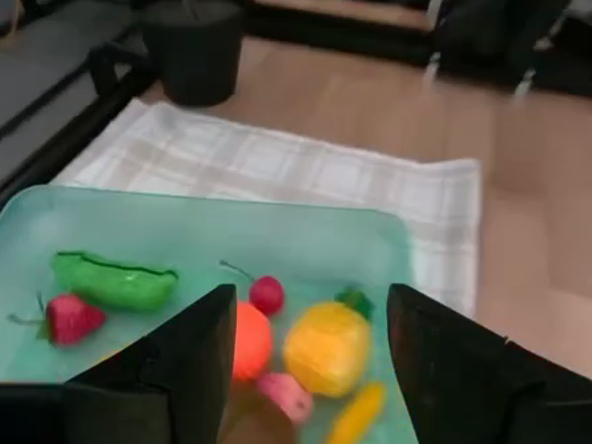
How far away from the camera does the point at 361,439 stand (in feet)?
0.805

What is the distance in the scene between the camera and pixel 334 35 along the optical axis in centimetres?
57.3

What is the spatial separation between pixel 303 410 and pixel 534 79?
480mm

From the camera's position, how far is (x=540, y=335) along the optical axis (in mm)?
305

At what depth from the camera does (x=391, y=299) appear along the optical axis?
4.02 inches

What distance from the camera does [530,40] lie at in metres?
0.508

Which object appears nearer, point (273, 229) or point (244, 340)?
point (244, 340)

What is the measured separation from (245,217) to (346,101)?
0.860 ft

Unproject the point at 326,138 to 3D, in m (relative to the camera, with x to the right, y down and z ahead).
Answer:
(0.031, -0.085, 0.447)

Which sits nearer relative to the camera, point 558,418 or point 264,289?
point 558,418

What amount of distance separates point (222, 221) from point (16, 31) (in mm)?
2763

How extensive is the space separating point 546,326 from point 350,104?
0.978 feet

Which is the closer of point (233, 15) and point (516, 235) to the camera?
point (516, 235)

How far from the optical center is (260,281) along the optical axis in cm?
29.0

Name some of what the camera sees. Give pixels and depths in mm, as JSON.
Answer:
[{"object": "kiwi", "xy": [249, 438], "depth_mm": 200}, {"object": "lemon", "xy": [326, 347], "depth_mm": 237}, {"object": "strawberry", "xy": [72, 318], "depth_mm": 257}, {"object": "green pea pod", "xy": [115, 281], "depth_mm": 275}, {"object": "carrot", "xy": [350, 414], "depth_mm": 242}]

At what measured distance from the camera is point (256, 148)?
0.422m

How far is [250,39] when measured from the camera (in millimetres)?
590

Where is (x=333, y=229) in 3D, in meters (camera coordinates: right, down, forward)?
(0.024, 0.005, 0.289)
